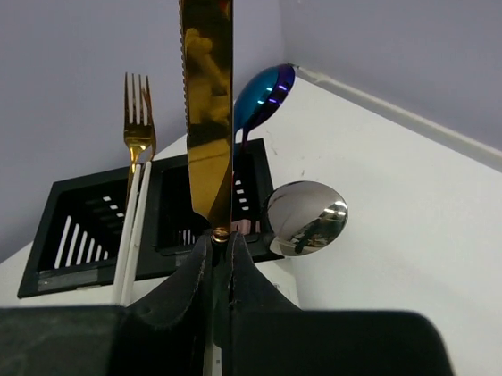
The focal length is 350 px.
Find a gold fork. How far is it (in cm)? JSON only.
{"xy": [139, 135], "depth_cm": 27.8}
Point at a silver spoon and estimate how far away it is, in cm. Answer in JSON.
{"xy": [306, 213], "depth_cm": 19.4}
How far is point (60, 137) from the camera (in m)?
0.430
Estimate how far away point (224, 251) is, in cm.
12.1
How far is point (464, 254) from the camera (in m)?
0.326
